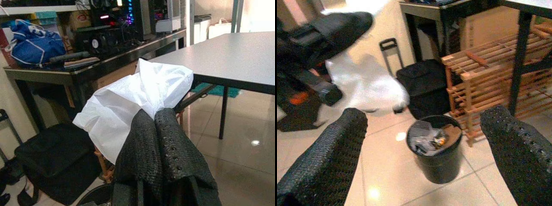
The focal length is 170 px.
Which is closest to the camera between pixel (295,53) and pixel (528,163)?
Pixel (528,163).
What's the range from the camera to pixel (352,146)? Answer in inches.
3.1in.
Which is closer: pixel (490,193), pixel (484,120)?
Pixel (484,120).
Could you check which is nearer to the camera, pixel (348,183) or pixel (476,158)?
Pixel (348,183).
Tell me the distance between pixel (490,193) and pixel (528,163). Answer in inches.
30.8in.
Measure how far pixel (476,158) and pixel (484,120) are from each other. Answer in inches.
31.9in.
